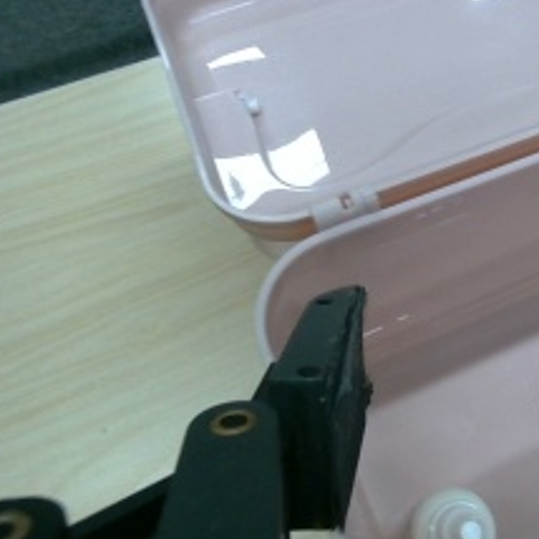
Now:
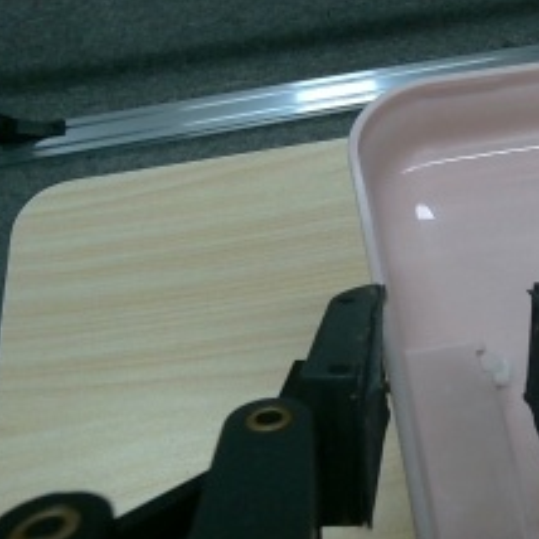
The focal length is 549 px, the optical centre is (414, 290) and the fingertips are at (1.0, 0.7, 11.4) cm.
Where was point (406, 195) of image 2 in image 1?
[199, 37]
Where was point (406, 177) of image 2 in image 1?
[193, 25]
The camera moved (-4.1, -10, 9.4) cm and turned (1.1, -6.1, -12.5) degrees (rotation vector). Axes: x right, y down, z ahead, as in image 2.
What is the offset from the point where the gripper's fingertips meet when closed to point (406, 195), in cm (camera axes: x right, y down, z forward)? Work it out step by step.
Match in image 1: (199, 37)
Lens distortion: small
Without the rotation = (199, 37) rotated by (-1.1, 6.1, 12.5) degrees = (321, 24)
Parallax in y = 24 - 195 = -171 px
Pixels from centre = 24 - 290 = -266 px
Depth = (focal length × move down - pixels from centre × move ahead) / parallax = (549 × (-10) - (-266) × 9.4) / (-171) = (-5490 - (-2500.4)) / (-171) = -2989.6 / (-171) = 17.5 cm
Right of the camera = (x - centre x) × depth / focal length = (406 - 414) × 17.5 / 549 = -0.3 cm
Down from the camera = (y - centre y) × depth / focal length = (195 - 290) × 17.5 / 549 = -3.0 cm
From the fingertips = (right, down, depth) - fingertips = (-0.3, -3.0, 17.5) - (1.0, 0.7, 11.4) = (-1.3, -3.7, 6.1) cm
Between the fingers? no
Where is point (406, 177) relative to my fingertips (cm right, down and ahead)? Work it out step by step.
Match in image 1: (193, 25)
Lens distortion: small
Without the rotation = (193, 25) rotated by (-1.1, 6.1, 12.5) degrees = (318, 12)
Parallax in y = 12 - 177 = -165 px
Pixels from centre = 12 - 290 = -278 px
Depth = (focal length × move down - pixels from centre × move ahead) / parallax = (549 × (-10) - (-278) × 9.4) / (-165) = (-5490 - (-2613.2)) / (-165) = -2876.8 / (-165) = 17.4 cm
Right of the camera = (x - centre x) × depth / focal length = (406 - 414) × 17.4 / 549 = -0.3 cm
Down from the camera = (y - centre y) × depth / focal length = (177 - 290) × 17.4 / 549 = -3.6 cm
From the fingertips = (right, down, depth) - fingertips = (-0.3, -3.6, 17.4) - (1.0, 0.7, 11.4) = (-1.3, -4.3, 6.0) cm
Between the fingers? no
